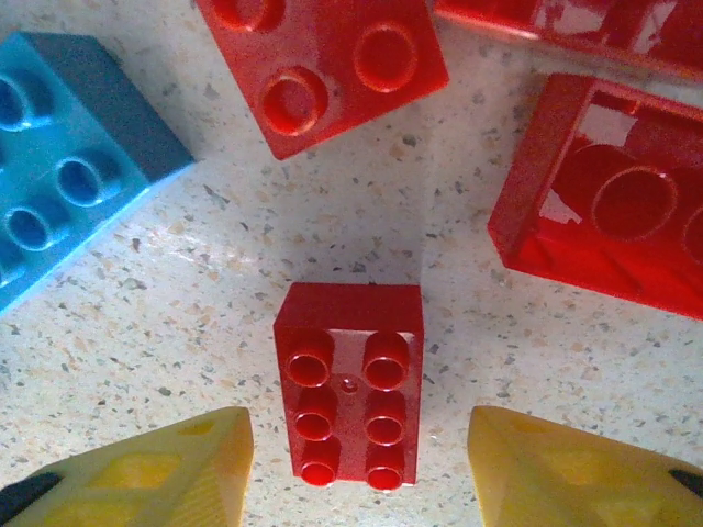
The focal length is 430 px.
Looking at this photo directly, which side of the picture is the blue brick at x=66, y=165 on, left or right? Left
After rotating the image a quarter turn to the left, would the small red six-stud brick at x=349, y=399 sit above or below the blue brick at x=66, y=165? Above
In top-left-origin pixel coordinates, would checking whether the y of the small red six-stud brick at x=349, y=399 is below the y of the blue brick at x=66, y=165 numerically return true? No
